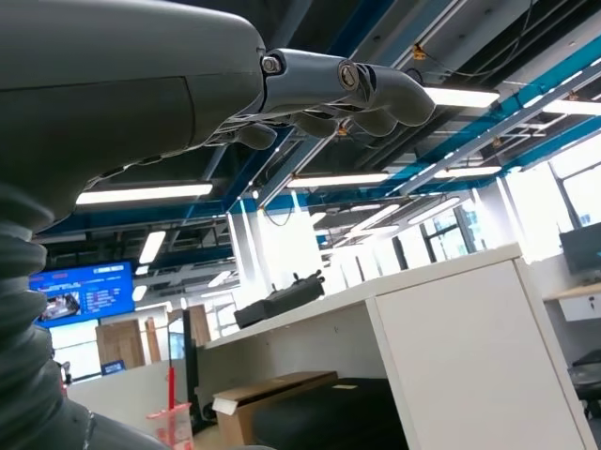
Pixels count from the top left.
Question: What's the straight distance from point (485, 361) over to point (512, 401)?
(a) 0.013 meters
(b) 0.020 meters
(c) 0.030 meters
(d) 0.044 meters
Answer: d

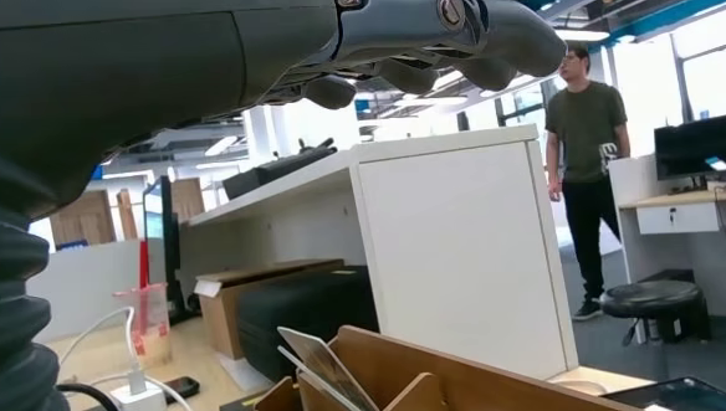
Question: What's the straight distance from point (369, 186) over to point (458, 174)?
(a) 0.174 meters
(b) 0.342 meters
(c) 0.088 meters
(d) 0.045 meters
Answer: c

